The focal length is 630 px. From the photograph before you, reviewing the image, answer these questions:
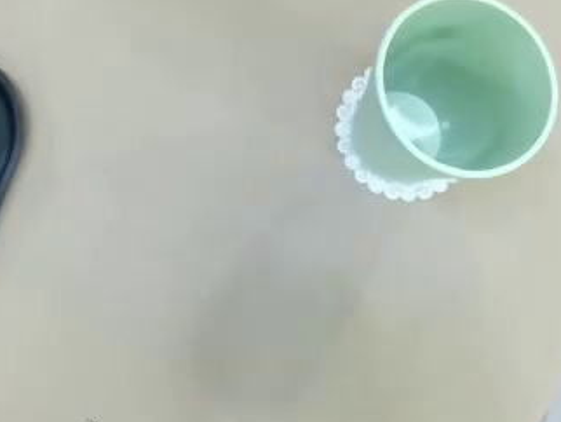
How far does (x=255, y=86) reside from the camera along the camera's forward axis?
16.95 inches

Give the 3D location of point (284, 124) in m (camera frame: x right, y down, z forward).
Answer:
(0.003, -0.059, 0.430)

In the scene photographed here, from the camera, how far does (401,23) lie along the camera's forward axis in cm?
27.8

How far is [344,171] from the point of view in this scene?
43.0 cm

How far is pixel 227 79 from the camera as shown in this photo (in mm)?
430

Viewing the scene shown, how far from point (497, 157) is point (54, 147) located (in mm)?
293

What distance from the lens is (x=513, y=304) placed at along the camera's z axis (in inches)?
16.94

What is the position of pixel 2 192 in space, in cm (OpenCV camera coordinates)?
(-19.4, -1.6, 41.5)

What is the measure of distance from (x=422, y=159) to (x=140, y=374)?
0.841 feet

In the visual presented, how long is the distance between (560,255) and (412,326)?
0.406 feet

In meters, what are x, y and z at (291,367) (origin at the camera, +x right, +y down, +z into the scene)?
(0.008, 0.107, 0.425)

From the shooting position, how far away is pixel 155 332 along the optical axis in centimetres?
42.3

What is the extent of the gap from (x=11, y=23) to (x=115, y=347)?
9.84 inches

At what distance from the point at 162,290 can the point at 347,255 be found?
5.05 inches

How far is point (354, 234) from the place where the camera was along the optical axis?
429mm

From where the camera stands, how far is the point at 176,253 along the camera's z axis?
42.5cm

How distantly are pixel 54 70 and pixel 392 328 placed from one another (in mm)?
301

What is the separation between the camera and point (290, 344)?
42.5 centimetres
